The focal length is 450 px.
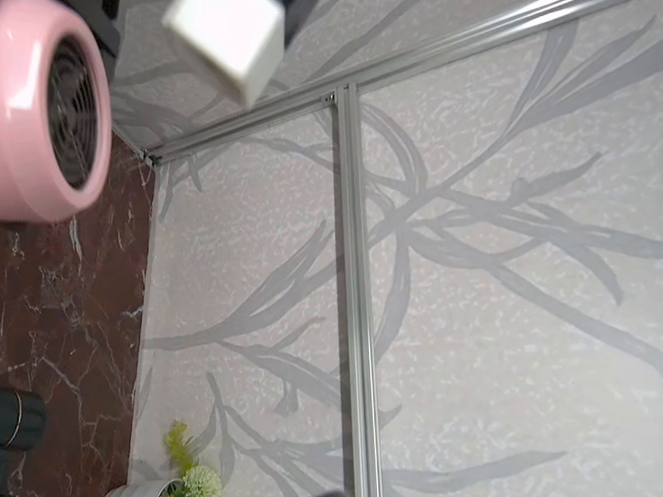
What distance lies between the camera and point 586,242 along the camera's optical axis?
682 millimetres

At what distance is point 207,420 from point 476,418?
0.384 metres

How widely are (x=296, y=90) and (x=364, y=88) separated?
11.4 centimetres

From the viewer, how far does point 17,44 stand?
11.0 centimetres

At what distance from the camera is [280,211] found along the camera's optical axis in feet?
2.675

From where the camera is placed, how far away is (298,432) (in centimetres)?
66.2

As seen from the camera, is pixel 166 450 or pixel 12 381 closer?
pixel 12 381

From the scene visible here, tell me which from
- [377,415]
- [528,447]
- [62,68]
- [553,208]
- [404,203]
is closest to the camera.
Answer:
[62,68]

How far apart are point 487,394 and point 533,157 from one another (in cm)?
31.1

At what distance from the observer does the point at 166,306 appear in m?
0.800

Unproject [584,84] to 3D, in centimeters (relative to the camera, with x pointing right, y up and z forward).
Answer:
(31.4, 19.5, 76.4)

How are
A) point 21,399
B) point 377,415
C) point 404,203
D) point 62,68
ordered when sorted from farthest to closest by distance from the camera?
point 404,203 → point 377,415 → point 21,399 → point 62,68

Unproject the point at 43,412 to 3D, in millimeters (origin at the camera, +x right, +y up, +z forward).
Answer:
(-332, -178, 445)

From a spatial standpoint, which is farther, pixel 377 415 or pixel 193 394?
pixel 193 394

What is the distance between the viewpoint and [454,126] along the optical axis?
31.20 inches

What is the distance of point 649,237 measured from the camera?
667 millimetres

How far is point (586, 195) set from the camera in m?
0.705

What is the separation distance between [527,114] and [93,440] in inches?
30.11

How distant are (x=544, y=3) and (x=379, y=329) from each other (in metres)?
0.485

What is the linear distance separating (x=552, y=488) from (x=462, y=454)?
90 mm

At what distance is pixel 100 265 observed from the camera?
67.2 centimetres

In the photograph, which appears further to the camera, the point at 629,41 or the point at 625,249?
the point at 629,41

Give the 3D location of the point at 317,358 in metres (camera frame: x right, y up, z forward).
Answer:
(-0.026, -0.157, 0.699)
